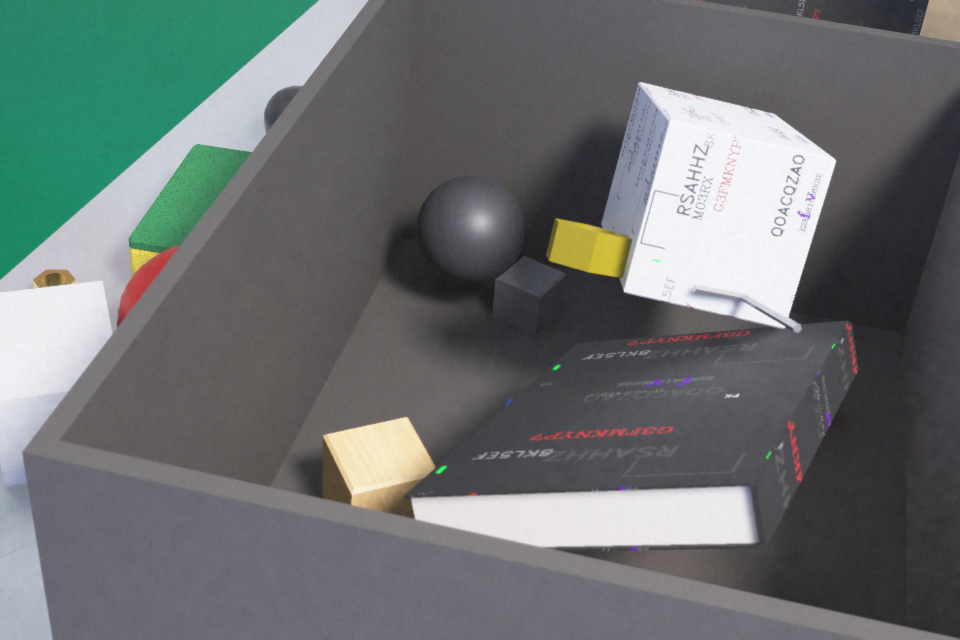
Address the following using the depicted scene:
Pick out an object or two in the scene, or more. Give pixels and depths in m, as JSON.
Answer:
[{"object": "nut", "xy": [588, 248], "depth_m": 0.587}, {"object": "book", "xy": [651, 443], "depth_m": 0.481}]

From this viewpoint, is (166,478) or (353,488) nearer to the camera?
(166,478)

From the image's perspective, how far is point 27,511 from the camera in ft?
2.043

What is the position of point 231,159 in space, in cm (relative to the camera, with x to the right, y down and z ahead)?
(-14.1, -9.1, 80.2)

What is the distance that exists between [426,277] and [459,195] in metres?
0.081

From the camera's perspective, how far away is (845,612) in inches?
23.77

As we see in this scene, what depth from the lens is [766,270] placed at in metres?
0.583

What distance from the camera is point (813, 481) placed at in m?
0.670

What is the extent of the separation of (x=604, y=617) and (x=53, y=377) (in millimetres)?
326

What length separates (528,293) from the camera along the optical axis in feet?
2.406

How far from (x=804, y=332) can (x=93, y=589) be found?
30.0 centimetres

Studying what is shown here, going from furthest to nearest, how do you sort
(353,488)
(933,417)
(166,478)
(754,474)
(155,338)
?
(933,417) > (353,488) > (155,338) > (754,474) > (166,478)

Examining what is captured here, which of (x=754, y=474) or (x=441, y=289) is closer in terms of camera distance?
(x=754, y=474)

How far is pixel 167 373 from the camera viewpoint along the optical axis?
1.596 feet

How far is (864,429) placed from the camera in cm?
70.4

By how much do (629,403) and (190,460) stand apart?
0.543ft

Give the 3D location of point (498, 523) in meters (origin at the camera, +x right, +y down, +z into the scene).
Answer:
(0.006, 0.068, 0.470)

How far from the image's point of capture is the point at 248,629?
0.427 meters
